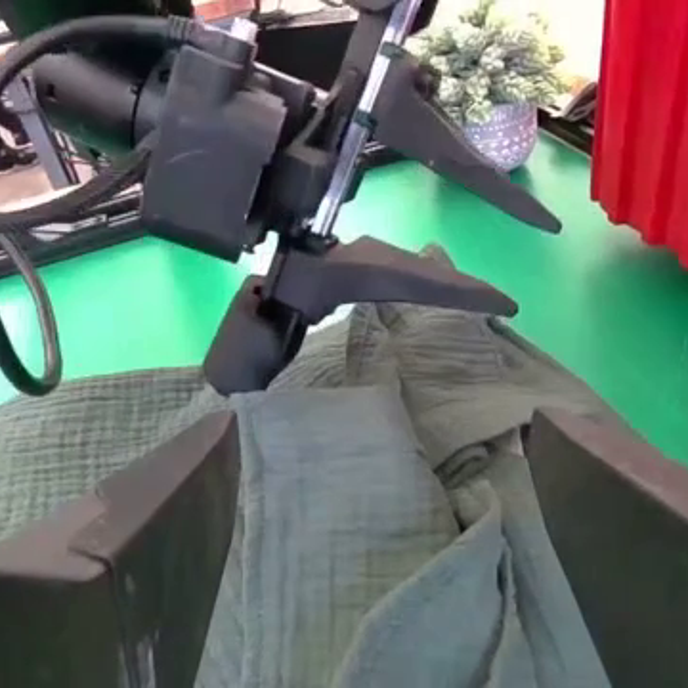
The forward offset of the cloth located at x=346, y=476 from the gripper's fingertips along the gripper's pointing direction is 12 cm.
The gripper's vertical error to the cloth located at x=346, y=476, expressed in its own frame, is 8 cm down.
